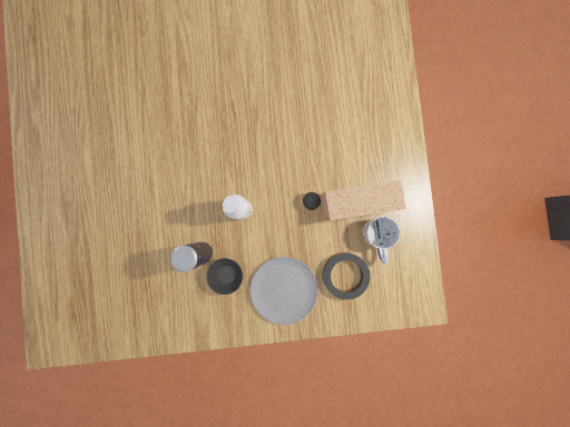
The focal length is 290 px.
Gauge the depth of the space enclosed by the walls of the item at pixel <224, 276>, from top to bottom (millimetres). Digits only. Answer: 26
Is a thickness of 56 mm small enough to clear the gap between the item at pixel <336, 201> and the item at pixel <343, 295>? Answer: Yep
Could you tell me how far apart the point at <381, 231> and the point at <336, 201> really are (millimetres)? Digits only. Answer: 157
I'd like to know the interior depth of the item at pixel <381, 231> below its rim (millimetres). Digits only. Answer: 58
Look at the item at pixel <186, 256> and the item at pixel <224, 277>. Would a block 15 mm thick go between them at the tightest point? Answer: Nope
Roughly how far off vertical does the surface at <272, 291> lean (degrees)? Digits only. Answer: 90
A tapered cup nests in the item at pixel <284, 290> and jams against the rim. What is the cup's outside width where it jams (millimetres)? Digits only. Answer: 154
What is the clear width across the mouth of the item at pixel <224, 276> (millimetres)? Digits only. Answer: 81
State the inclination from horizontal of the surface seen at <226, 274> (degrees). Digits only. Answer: 0
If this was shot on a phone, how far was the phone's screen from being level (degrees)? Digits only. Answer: 2
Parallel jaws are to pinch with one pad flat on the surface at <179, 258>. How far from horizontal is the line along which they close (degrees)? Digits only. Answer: 90
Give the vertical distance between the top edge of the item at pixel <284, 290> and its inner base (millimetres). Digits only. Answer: 10
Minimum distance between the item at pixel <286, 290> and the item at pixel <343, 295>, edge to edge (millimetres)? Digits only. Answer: 17
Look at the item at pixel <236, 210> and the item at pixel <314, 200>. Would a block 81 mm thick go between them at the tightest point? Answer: Yep
